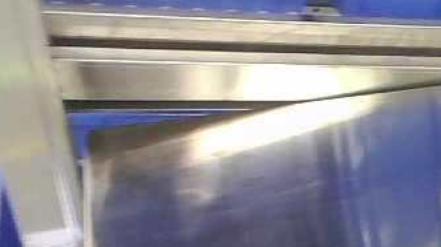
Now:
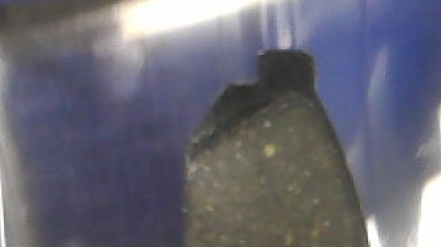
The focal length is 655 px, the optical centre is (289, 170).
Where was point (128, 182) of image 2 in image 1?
out of view
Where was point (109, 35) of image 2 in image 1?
[193, 152]
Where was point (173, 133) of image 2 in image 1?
[253, 233]
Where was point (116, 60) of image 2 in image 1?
[199, 173]
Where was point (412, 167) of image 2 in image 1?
out of view
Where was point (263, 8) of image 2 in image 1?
[337, 126]
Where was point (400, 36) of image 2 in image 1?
out of view
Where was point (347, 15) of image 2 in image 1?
[419, 129]
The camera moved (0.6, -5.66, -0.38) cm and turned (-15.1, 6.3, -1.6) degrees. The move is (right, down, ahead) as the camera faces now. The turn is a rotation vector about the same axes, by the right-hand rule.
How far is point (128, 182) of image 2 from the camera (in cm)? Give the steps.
In image 1: out of view, so can't triangulate
Depth ≈ 45.7 cm
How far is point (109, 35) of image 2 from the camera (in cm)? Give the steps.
In image 1: (193, 152)
Lens distortion: small
With the camera's turn undone = (193, 152) rotated by (15.1, -6.3, 1.6) degrees = (115, -33)
Disparity in y = -33 − 35 = -68 px
Pixels from centre = -33 − 170 = -203 px
Depth = (focal length × move down − pixels from centre × move ahead) / disparity = (655 × (-5.66) − (-203) × (-0.38)) / (-68) = (-3707.3 − 77.14) / (-68) = -3784.44 / (-68) = 55.7 cm
